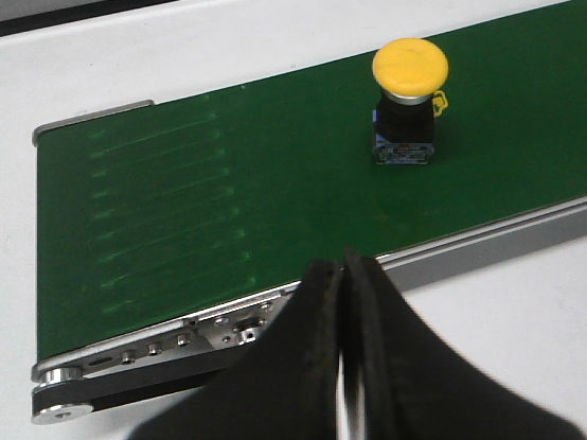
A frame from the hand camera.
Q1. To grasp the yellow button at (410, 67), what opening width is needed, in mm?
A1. 36

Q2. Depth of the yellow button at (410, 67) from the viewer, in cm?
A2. 26

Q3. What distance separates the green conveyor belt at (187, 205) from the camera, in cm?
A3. 31

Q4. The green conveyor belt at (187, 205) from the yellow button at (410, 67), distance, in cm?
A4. 15

